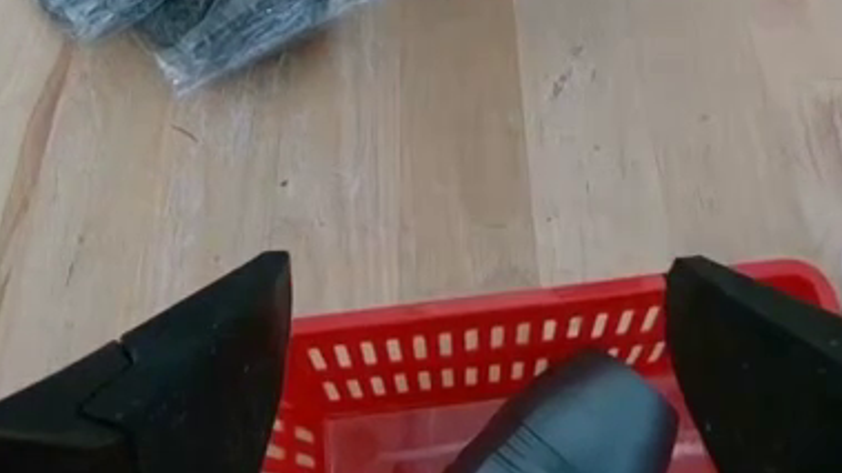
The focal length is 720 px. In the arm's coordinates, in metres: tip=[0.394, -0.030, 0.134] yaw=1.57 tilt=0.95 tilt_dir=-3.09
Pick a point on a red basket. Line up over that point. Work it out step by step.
Red basket: at (403, 374)
Spot straight below the gripper: (468, 426)
Gap right in the picture ≈ -0.018 m
Gap up in the picture ≈ 0.015 m
Picture right, in the arm's axes = (cos(yaw), sin(yaw)) = (cos(1.57), sin(1.57)) = (0.001, 1.000)
Picture up, in the arm's axes = (-sin(yaw), cos(yaw)) = (-1.000, 0.001)
Move = gap right · picture right + gap up · picture up = -0.018 · (0.001, 1.000) + 0.015 · (-1.000, 0.001) = (-0.015, -0.018) m
Target = tip + move = (0.394, -0.030) + (-0.015, -0.018) = (0.379, -0.048) m
Distance to move = √((-0.015)² + (-0.018)²) = 0.023 m
Lined up to begin with (within 0.02 m)? 0.023 ≥ 0.02, so no
